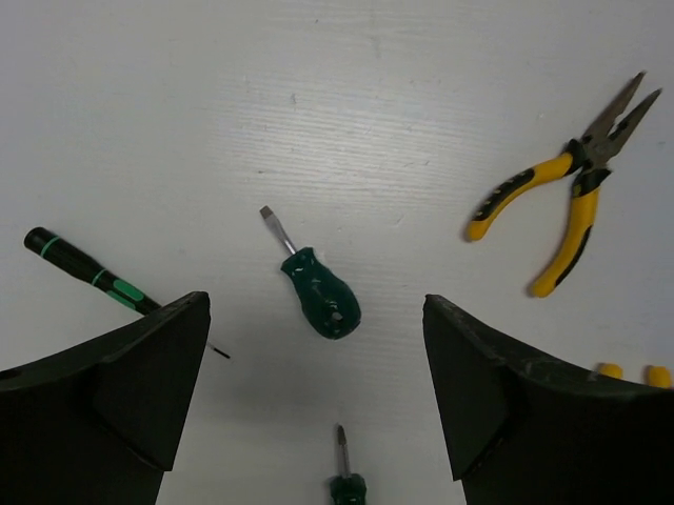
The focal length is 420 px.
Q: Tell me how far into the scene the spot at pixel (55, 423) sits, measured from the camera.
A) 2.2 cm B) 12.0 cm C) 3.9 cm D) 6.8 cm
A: D)
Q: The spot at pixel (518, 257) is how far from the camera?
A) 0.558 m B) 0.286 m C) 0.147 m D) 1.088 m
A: B)
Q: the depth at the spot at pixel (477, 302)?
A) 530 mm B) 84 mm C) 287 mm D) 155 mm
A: C)
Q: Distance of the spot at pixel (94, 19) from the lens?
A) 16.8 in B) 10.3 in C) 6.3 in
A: B)
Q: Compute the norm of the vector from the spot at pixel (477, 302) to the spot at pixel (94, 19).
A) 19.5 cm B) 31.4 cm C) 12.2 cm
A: B)
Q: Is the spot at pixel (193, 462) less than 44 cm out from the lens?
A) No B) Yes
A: B)
